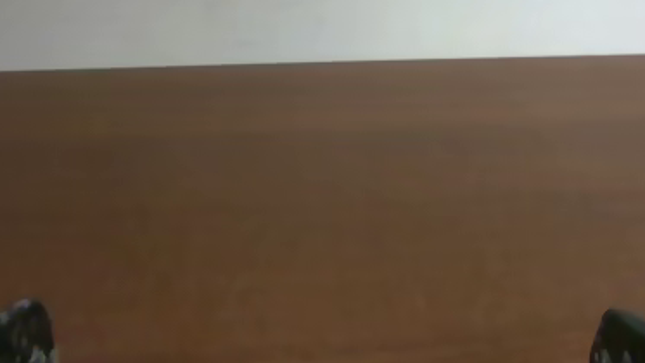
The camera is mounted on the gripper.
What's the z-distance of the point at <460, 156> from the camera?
17.8 inches
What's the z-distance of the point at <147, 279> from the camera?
13.6 inches
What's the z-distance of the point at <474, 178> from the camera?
16.8 inches
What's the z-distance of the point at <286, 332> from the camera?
12.3 inches
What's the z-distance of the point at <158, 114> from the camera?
20.4 inches
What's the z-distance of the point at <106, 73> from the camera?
23.6 inches
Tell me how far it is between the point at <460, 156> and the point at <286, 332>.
8.6 inches
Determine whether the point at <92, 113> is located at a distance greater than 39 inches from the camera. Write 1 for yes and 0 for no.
0
